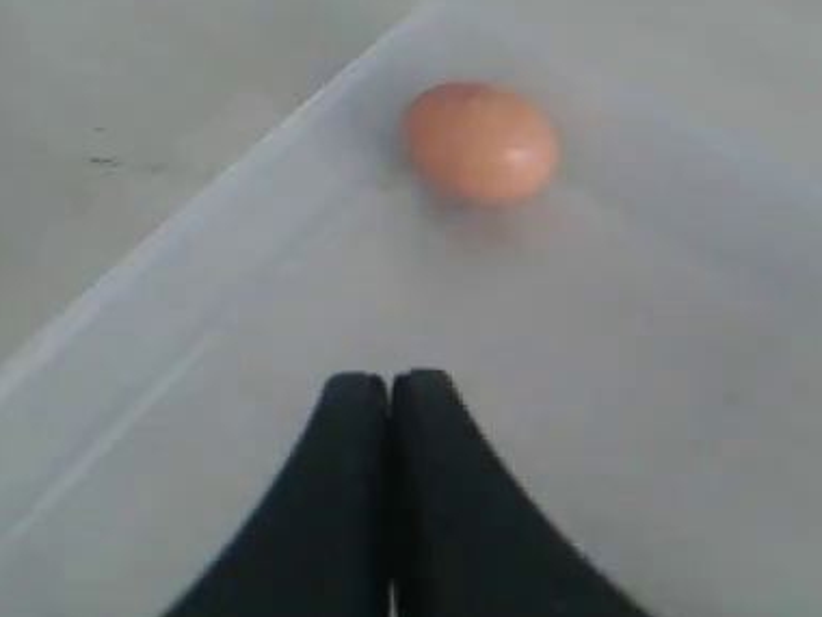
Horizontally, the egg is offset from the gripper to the right.
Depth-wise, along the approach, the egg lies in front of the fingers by 0.238 meters.
